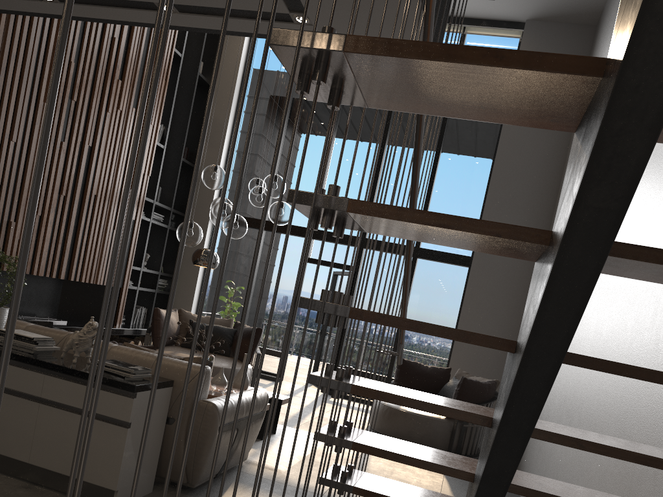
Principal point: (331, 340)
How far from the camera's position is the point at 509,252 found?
128 centimetres

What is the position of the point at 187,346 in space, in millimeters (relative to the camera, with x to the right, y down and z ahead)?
(-1909, 77, 7511)

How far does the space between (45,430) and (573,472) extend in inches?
119

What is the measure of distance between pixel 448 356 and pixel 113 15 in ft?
21.7

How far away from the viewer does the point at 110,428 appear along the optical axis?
307 centimetres

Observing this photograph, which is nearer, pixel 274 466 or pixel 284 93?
pixel 274 466

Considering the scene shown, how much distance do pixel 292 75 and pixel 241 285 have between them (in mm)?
8712

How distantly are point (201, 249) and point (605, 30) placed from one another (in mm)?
5451

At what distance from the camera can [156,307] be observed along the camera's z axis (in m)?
9.52

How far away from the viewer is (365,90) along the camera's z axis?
3.63 ft

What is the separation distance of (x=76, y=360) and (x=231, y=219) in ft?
9.29

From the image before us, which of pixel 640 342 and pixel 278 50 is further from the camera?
pixel 640 342

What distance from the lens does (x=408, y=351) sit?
882 cm

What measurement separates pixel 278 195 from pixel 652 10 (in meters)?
4.81

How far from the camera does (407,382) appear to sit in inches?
289

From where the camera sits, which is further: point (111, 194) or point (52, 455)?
point (111, 194)

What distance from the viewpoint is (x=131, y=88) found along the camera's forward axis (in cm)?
719

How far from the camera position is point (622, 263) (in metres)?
1.12

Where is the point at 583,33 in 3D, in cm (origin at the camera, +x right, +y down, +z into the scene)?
(354, -432, 796)

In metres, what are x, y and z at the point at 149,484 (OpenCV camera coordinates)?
(-1.09, 0.86, 3.39)

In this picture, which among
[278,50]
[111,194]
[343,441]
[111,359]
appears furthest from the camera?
[111,194]

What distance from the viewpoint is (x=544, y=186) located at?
8.09m

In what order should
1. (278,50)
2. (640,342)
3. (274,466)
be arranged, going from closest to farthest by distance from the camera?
(278,50) → (640,342) → (274,466)
